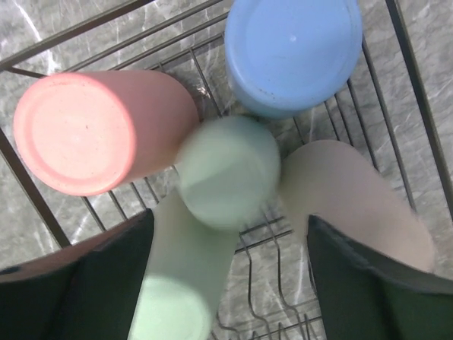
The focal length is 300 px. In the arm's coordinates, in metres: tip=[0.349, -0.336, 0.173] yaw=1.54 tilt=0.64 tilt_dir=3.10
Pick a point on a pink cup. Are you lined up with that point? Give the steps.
Pink cup: pixel (93, 132)
Where the gripper would land if lowered straight down: (232, 204)
Gap right in the image ≈ -0.067 m
Gap up in the image ≈ 0.042 m
Image right, in the arm's axes = (cos(yaw), sin(yaw)) = (cos(1.54), sin(1.54)) = (0.031, 1.000)
Image up, in the arm's axes = (-sin(yaw), cos(yaw)) = (-1.000, 0.031)
Move = gap right · image right + gap up · image up = -0.067 · (0.031, 1.000) + 0.042 · (-1.000, 0.031) = (-0.044, -0.066) m
New position = tip + move = (0.349, -0.336) + (-0.044, -0.066) = (0.305, -0.402) m
Length of the move = √((-0.044)² + (-0.066)²) = 0.079 m
Lined up (within 0.02 m)? 0.079 ≥ 0.02, so no
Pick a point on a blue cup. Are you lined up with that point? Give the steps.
Blue cup: pixel (293, 51)
Where the gripper would land if lowered straight down: (232, 204)
Gap right in the image ≈ 0.027 m
Gap up in the image ≈ 0.078 m
Image right, in the arm's axes = (cos(yaw), sin(yaw)) = (cos(1.54), sin(1.54)) = (0.031, 1.000)
Image up, in the arm's axes = (-sin(yaw), cos(yaw)) = (-1.000, 0.031)
Move = gap right · image right + gap up · image up = 0.027 · (0.031, 1.000) + 0.078 · (-1.000, 0.031) = (-0.077, 0.029) m
New position = tip + move = (0.349, -0.336) + (-0.077, 0.029) = (0.272, -0.307) m
Length of the move = √((-0.077)² + 0.029²) = 0.082 m
Lined up (within 0.02 m)? 0.082 ≥ 0.02, so no
